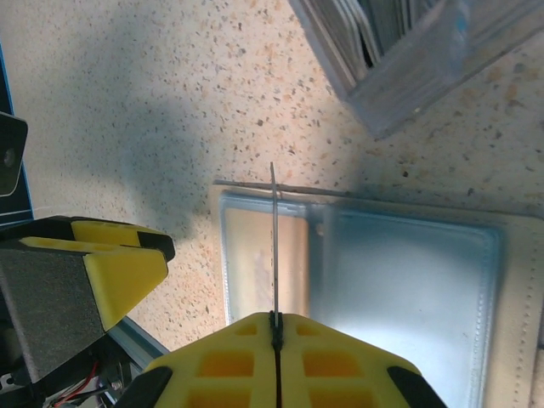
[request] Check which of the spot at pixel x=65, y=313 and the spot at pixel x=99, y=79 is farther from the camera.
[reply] the spot at pixel x=99, y=79
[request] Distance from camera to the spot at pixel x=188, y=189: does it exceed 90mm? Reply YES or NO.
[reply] YES
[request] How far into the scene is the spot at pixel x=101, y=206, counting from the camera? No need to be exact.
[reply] about 337mm
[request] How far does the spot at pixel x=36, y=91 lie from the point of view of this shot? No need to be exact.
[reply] about 423mm
